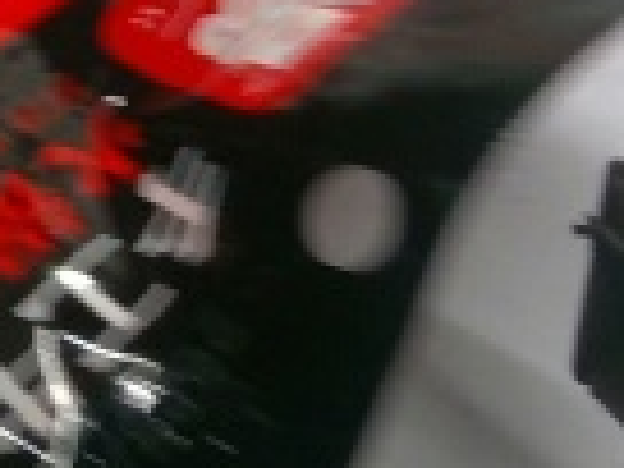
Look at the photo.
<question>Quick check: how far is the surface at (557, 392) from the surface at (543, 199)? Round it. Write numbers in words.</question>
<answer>One inch</answer>
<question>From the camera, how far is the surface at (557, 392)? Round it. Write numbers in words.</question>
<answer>Five inches</answer>
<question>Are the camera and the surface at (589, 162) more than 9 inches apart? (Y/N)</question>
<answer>N</answer>
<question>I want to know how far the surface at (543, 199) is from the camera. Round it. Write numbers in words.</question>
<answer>Six inches</answer>
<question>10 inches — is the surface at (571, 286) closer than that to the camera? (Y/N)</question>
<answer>Y</answer>
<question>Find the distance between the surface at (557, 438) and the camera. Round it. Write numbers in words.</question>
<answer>Five inches</answer>
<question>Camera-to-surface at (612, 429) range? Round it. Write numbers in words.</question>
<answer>Five inches</answer>
